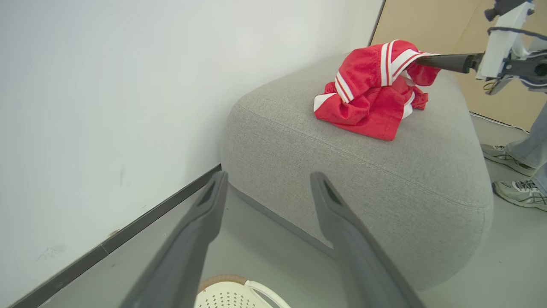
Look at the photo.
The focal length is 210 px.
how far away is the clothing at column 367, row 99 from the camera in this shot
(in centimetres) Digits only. 34.8
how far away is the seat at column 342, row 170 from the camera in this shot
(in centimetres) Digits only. 35.9
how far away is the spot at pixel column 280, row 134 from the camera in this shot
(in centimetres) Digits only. 41.0
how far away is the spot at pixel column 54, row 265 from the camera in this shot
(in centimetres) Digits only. 38.6
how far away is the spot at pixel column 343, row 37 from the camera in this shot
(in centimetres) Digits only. 112.2
